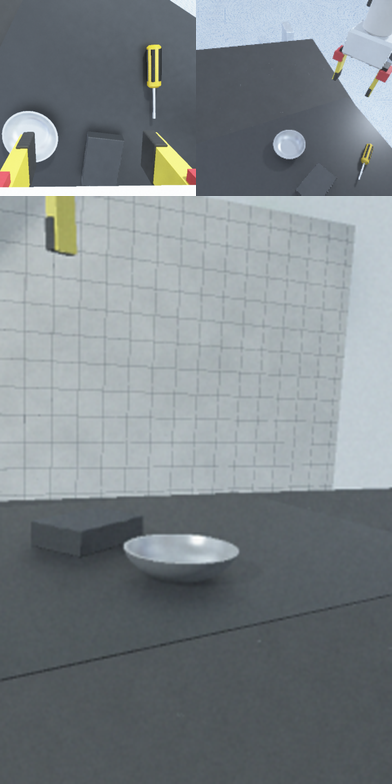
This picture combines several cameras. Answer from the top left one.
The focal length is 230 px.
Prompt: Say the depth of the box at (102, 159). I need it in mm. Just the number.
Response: 366

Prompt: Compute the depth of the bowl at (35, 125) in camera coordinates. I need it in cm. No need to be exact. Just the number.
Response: 36

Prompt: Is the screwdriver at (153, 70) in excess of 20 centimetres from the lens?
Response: yes

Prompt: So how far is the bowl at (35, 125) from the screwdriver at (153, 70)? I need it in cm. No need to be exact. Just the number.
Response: 20

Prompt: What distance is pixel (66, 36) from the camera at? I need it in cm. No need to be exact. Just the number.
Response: 33

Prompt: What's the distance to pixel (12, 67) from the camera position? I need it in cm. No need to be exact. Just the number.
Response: 34

